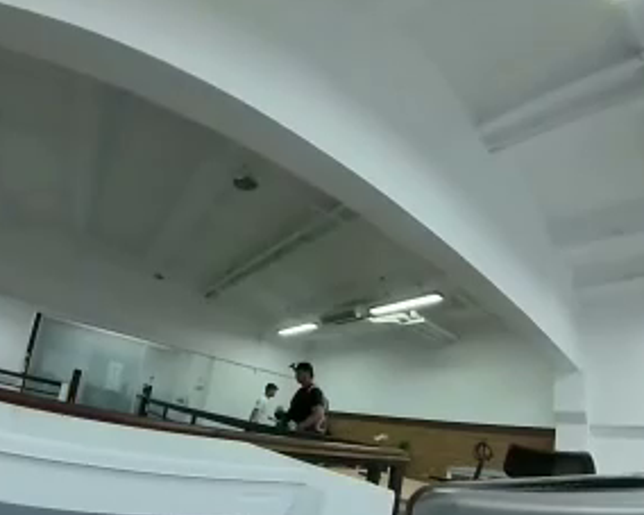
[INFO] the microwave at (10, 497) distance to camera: 11.6 cm
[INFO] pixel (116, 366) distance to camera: 479.6 cm
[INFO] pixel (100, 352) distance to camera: 471.7 cm
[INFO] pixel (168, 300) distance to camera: 547.2 cm
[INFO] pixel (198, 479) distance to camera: 19.3 cm
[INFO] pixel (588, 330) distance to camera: 378.7 cm
